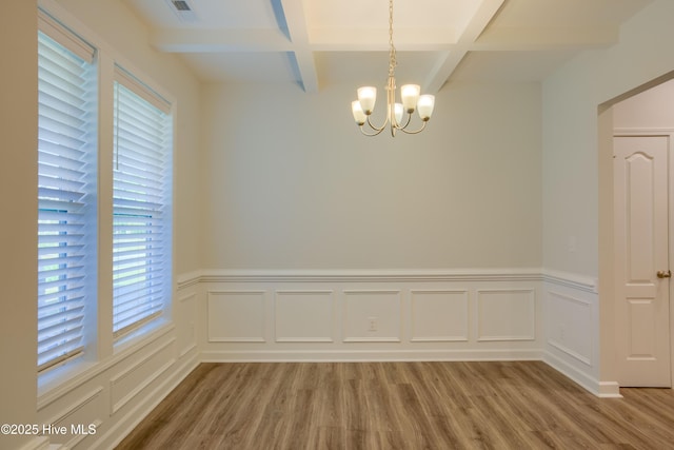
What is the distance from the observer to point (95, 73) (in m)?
2.13

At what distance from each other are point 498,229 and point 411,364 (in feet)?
5.64

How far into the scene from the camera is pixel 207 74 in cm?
358

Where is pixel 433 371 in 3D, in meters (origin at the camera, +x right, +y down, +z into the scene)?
(0.96, 1.45, 3.47)

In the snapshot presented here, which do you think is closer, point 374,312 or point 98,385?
point 98,385

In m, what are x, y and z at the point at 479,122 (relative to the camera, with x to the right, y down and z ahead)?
(1.55, -1.11, 3.79)

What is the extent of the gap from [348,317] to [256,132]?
2232mm

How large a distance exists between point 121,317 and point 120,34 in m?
1.96

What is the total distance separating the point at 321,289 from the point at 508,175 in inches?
93.0

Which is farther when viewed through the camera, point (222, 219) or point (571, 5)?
point (222, 219)

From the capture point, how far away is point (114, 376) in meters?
2.30

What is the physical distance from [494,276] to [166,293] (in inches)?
129

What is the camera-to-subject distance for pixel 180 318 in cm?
332

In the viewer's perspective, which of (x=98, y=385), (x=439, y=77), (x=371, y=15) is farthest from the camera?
(x=439, y=77)

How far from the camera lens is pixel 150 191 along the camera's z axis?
2.90 meters

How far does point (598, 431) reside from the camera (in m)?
2.48

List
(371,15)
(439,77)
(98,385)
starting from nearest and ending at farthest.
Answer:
(98,385)
(371,15)
(439,77)

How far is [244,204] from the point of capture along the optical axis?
3770 millimetres

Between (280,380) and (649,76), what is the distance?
12.5ft

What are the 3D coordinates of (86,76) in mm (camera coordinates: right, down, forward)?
(-1510, -896, 2111)

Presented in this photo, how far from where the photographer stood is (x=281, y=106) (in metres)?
3.77

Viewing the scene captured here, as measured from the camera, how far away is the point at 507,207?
12.4 feet

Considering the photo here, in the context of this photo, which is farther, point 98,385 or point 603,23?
point 603,23
